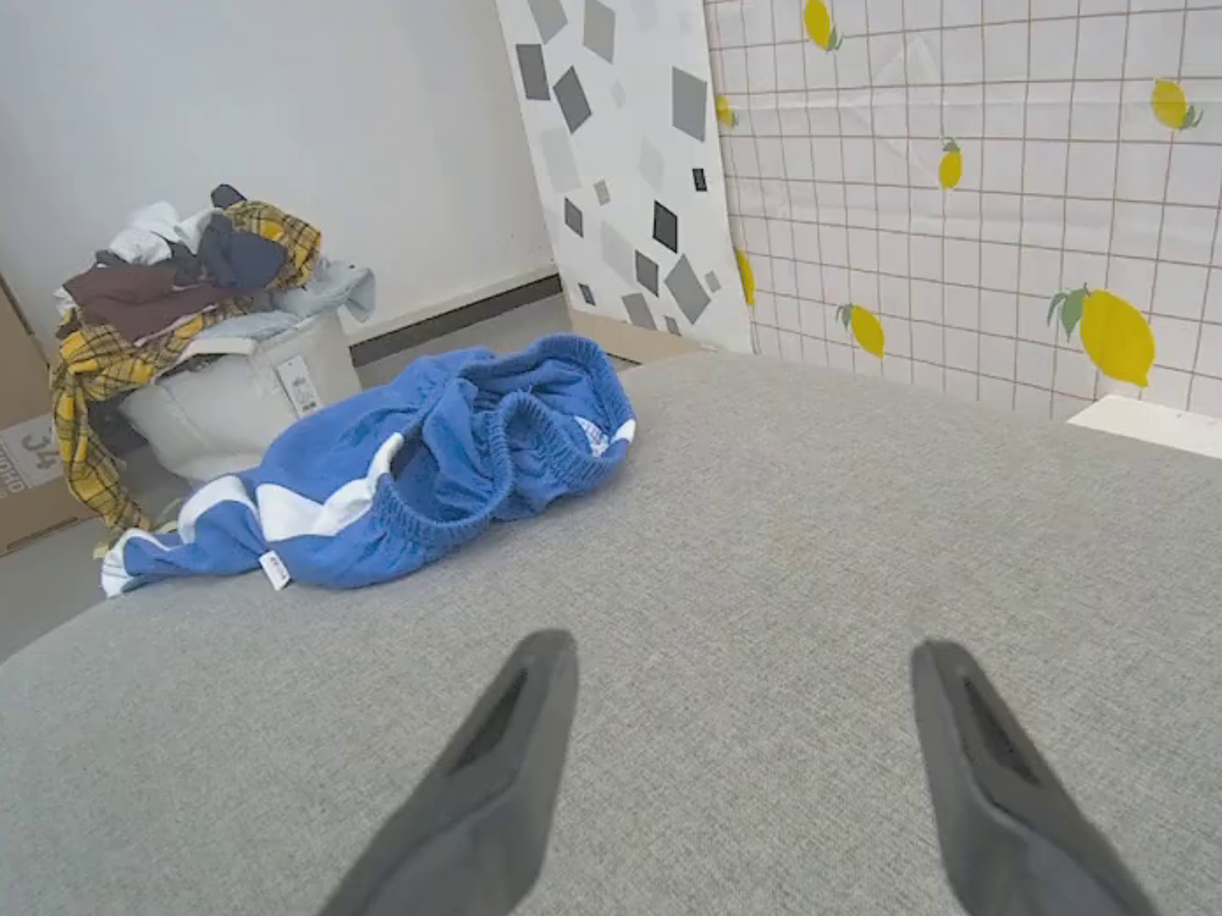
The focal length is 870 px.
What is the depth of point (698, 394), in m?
0.498
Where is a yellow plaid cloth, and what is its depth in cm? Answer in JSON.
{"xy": [97, 370], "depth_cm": 117.7}
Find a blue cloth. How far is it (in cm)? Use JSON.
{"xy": [465, 445], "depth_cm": 36.8}
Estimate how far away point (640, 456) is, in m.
0.431
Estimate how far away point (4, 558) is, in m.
1.406
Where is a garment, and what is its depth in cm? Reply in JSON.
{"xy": [136, 299], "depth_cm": 117.0}
